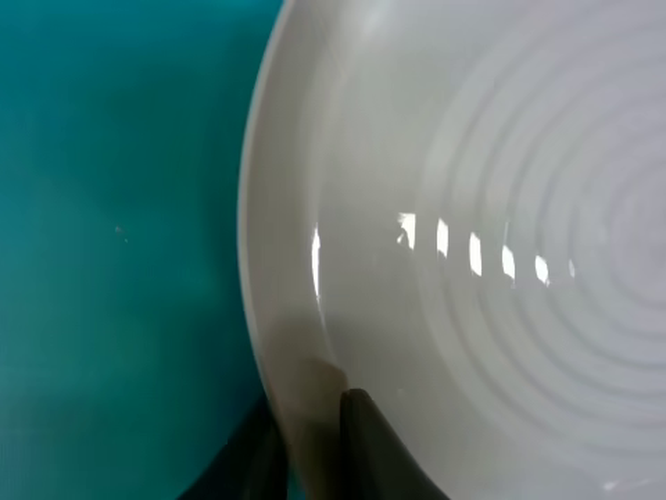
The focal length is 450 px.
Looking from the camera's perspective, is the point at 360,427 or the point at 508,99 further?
the point at 508,99

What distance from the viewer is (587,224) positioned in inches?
4.15

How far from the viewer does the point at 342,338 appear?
0.097 m

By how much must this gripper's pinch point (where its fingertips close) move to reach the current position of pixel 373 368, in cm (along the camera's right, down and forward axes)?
(1.4, -0.9, 0.5)

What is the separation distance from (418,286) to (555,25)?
63 mm

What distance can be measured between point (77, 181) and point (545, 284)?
10.0 cm

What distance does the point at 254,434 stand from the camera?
7.0 centimetres

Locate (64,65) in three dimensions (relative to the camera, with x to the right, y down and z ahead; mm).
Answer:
(-49, -33, 79)

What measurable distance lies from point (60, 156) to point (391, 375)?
80 mm

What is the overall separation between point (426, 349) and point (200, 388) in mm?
49

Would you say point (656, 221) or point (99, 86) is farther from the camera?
point (656, 221)

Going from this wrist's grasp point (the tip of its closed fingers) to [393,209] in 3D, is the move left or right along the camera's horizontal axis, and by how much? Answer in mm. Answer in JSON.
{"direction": "right", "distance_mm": 17}

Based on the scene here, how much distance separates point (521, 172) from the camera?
10.2cm

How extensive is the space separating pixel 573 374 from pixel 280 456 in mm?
73

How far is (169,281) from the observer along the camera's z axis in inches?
3.40

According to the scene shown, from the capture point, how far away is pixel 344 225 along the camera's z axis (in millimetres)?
96

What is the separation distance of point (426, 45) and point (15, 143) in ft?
0.268

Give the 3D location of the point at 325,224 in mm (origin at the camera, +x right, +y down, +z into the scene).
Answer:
(-2, -5, 95)

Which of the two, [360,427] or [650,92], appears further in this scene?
[650,92]

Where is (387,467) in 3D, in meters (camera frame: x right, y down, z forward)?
(0.007, 0.030, 0.061)

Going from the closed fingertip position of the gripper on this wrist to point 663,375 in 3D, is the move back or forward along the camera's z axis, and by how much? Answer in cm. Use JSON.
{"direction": "forward", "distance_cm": 2.1}

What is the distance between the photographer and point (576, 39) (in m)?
0.100

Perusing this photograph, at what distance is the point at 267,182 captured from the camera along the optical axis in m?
0.089

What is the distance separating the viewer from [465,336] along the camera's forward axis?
103mm

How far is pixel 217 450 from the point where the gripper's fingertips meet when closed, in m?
0.022
